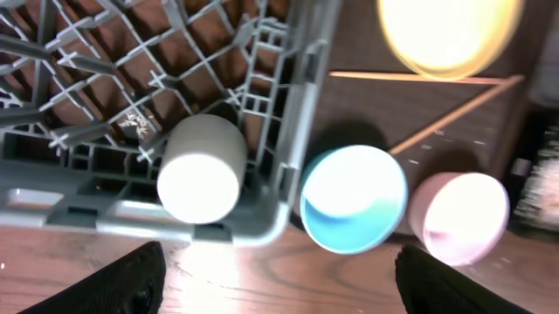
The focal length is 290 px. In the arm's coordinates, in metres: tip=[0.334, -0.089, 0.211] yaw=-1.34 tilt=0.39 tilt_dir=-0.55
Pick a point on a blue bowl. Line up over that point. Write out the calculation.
Blue bowl: pixel (350, 227)
Going straight down, the gripper lands at: (236, 175)
Error right in the image ≈ 0.145 m
Error up in the image ≈ -0.093 m
Image right, in the arm's axes = (cos(yaw), sin(yaw)) = (cos(-1.34), sin(-1.34)) = (0.229, -0.973)
Image up, in the arm's axes = (-sin(yaw), cos(yaw)) = (0.973, 0.229)
Move = error right · image right + error up · image up = 0.145 · (0.229, -0.973) + (-0.093) · (0.973, 0.229) = (-0.057, -0.162) m
Goal = tip + move = (0.334, -0.089) + (-0.057, -0.162) = (0.277, -0.251) m
Distance to move = √((-0.057)² + (-0.162)²) = 0.172 m
Already lined up (within 0.02 m)? 0.172 ≥ 0.02, so no
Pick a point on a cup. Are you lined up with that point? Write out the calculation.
Cup: pixel (201, 177)
Going straight down, the gripper lands at: (236, 175)
Error right in the image ≈ -0.025 m
Error up in the image ≈ 0.000 m
Image right, in the arm's axes = (cos(yaw), sin(yaw)) = (cos(-1.34), sin(-1.34)) = (0.229, -0.973)
Image up, in the arm's axes = (-sin(yaw), cos(yaw)) = (0.973, 0.229)
Move = error right · image right + error up · image up = -0.025 · (0.229, -0.973) + 0.000 · (0.973, 0.229) = (-0.006, 0.024) m
Goal = tip + move = (0.334, -0.089) + (-0.006, 0.024) = (0.328, -0.065) m
Distance to move = √((-0.006)² + 0.024²) = 0.025 m
Lined up (within 0.02 m)? 0.025 ≥ 0.02, so no
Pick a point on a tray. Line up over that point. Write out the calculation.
Tray: pixel (117, 66)
Going straight down, the gripper lands at: (236, 175)
Error right in the image ≈ -0.096 m
Error up in the image ≈ 0.083 m
Image right, in the arm's axes = (cos(yaw), sin(yaw)) = (cos(-1.34), sin(-1.34)) = (0.229, -0.973)
Image up, in the arm's axes = (-sin(yaw), cos(yaw)) = (0.973, 0.229)
Move = error right · image right + error up · image up = -0.096 · (0.229, -0.973) + 0.083 · (0.973, 0.229) = (0.059, 0.112) m
Goal = tip + move = (0.334, -0.089) + (0.059, 0.112) = (0.393, 0.023) m
Distance to move = √(0.059² + 0.112²) = 0.127 m
Already lined up (within 0.02 m)? 0.127 ≥ 0.02, so no
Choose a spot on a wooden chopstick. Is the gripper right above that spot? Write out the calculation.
Wooden chopstick: pixel (500, 88)
Going straight down, the gripper lands at: (236, 175)
Error right in the image ≈ 0.357 m
Error up in the image ≈ 0.076 m
Image right, in the arm's axes = (cos(yaw), sin(yaw)) = (cos(-1.34), sin(-1.34)) = (0.229, -0.973)
Image up, in the arm's axes = (-sin(yaw), cos(yaw)) = (0.973, 0.229)
Move = error right · image right + error up · image up = 0.357 · (0.229, -0.973) + 0.076 · (0.973, 0.229) = (0.156, -0.330) m
Goal = tip + move = (0.334, -0.089) + (0.156, -0.330) = (0.490, -0.419) m
Distance to move = √(0.156² + (-0.330)²) = 0.365 m
Lined up (within 0.02 m)? 0.365 ≥ 0.02, so no
